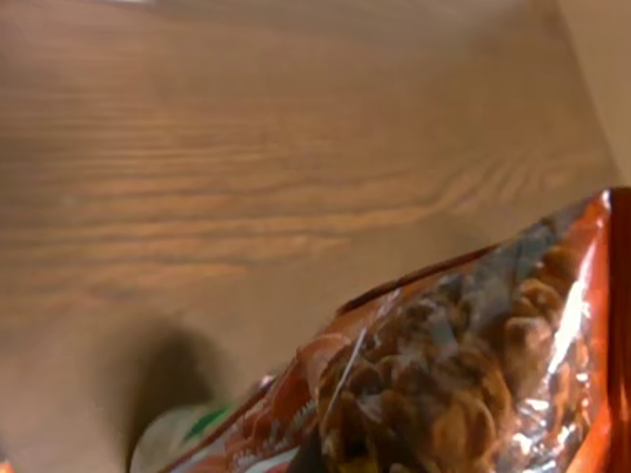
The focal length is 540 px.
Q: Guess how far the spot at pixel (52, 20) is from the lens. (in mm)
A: Estimated at 355 mm.
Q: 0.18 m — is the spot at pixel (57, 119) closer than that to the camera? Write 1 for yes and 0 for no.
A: 0
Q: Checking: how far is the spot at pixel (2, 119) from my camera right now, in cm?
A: The spot at pixel (2, 119) sits about 32.0 cm away.
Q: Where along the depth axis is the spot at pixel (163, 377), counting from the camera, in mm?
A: 330 mm or so.
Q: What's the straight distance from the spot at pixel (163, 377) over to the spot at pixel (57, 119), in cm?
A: Roughly 16.8 cm in a straight line.
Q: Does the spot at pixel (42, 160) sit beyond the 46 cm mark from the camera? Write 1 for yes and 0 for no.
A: 0
